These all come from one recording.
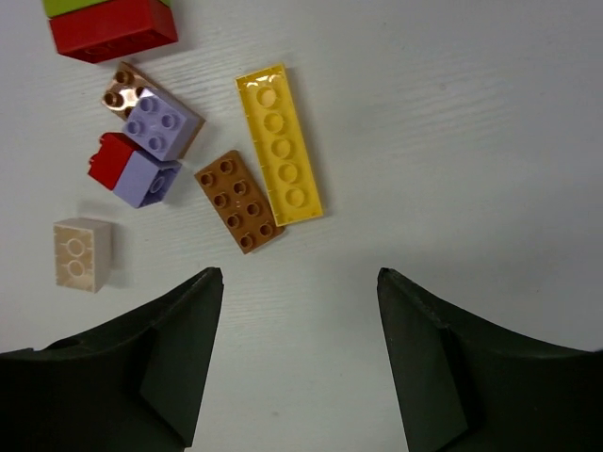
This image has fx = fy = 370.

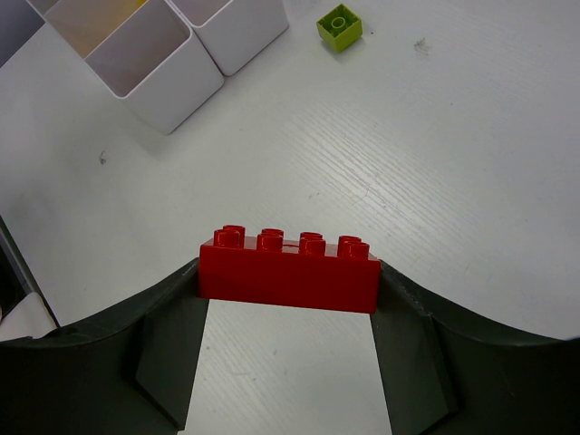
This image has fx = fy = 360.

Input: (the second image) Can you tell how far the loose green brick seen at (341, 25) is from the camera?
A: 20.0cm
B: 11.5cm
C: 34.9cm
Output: C: 34.9cm
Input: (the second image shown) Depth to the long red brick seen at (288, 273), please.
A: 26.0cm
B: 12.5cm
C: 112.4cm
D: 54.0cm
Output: B: 12.5cm
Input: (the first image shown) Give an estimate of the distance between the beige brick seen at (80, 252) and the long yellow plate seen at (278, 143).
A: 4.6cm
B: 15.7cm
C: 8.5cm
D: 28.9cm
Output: B: 15.7cm
